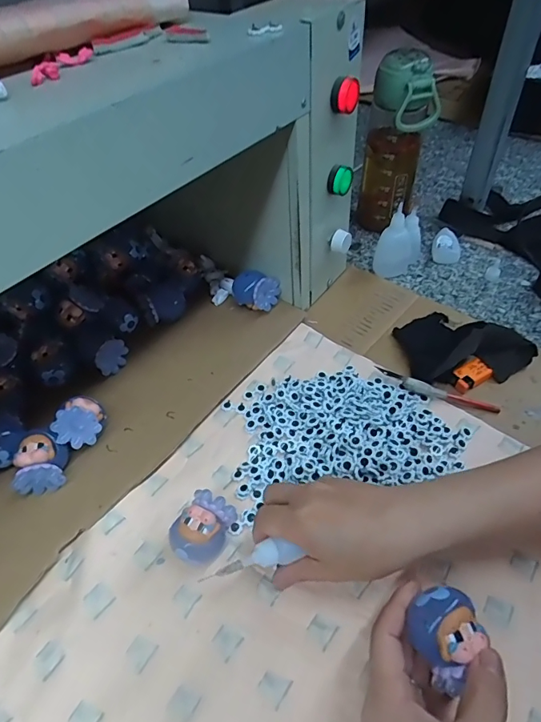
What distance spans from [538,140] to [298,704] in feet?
2.787

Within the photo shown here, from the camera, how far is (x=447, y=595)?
25.8cm

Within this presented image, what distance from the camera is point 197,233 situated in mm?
595

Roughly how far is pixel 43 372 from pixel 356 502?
31.3cm

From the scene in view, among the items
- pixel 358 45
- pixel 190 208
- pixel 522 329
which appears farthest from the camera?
pixel 190 208

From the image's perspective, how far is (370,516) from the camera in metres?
0.285

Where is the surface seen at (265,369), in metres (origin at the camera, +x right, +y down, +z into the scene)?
(-0.005, 0.009, 0.471)

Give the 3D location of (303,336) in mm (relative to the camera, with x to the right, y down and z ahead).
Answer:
(37, -27, 500)

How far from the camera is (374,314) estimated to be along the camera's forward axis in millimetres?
521

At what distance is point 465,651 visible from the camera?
24.3cm

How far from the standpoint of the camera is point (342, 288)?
54.7cm

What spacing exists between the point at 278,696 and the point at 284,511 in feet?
0.372

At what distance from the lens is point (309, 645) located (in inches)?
11.99

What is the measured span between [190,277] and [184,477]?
0.234 meters

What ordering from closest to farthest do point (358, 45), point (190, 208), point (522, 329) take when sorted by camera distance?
point (358, 45), point (522, 329), point (190, 208)

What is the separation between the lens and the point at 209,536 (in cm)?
32.8

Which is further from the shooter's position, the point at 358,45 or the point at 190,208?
the point at 190,208

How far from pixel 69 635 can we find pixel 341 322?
37.7 centimetres

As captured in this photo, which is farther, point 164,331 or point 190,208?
point 190,208

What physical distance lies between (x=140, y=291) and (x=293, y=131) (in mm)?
235

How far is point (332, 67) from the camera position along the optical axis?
1.193 ft

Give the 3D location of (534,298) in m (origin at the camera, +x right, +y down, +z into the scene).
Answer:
(0.308, -0.072, 0.523)

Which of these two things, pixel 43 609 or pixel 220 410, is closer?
pixel 43 609
